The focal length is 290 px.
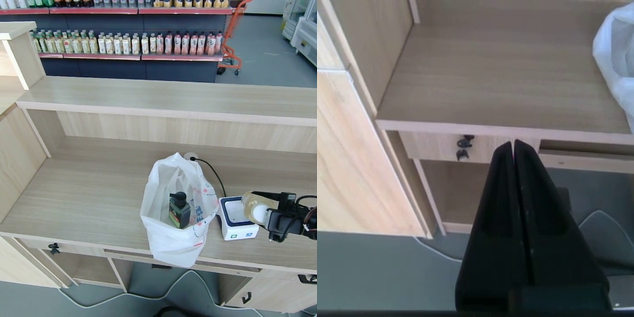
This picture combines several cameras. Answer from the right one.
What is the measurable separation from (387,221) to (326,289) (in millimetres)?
360

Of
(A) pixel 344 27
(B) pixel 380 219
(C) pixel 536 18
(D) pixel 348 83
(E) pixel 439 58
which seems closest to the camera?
(A) pixel 344 27

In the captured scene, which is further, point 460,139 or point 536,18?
point 536,18

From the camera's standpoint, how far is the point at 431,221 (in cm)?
103.8

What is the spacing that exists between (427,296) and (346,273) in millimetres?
313

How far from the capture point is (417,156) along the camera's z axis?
2.190 ft

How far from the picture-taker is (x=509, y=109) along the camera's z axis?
0.56 meters

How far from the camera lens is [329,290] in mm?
1037

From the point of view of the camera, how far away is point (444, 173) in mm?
1009

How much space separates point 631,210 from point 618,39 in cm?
77.6

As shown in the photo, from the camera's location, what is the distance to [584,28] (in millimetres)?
720

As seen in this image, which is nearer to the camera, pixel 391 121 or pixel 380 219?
pixel 391 121

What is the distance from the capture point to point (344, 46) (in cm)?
45.5

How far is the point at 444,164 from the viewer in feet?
3.35

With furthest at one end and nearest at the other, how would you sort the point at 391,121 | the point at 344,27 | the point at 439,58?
1. the point at 439,58
2. the point at 391,121
3. the point at 344,27

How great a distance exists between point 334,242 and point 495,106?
0.93 meters

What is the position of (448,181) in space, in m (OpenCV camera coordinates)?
(-0.100, 0.087, 1.089)

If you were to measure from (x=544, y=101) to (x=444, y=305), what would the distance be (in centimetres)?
78.4

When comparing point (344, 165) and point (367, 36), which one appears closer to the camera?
point (367, 36)

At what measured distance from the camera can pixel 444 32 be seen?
71.1 cm

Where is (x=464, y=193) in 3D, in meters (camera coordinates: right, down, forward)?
(-0.043, 0.135, 1.108)

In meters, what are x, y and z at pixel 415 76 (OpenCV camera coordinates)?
(-0.125, -0.172, 0.622)

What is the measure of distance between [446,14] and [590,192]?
2.909 feet
